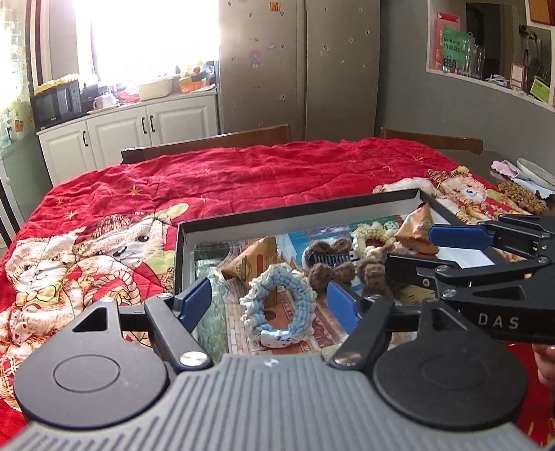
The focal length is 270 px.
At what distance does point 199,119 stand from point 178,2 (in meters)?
1.072

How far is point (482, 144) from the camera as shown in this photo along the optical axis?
2.453 ft

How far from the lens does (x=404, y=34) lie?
105.4 centimetres

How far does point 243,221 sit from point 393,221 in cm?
18.9

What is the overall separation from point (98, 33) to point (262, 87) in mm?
1566

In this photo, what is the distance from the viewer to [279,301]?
0.225 m

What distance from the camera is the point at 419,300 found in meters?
0.218

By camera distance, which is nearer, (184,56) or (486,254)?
(486,254)

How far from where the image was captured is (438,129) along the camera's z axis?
106.6 cm

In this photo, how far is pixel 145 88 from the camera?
1.398 metres

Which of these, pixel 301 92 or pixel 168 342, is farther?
pixel 301 92

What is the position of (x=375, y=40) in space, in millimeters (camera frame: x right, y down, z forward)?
(572, -1054, 1170)

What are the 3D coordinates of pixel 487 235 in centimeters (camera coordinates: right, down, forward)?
(15.3, 0.8, 14.7)

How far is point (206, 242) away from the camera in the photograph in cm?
28.0

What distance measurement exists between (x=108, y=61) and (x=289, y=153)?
2012 mm

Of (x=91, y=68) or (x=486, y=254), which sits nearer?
(x=486, y=254)

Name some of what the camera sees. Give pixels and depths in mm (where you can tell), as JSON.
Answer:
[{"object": "quilted red blanket", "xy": [240, 174], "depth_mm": 433}, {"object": "box", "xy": [296, 210], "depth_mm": 296}, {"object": "brown beaded mat", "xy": [522, 197]}]

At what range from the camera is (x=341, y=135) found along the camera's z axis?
4.748 feet
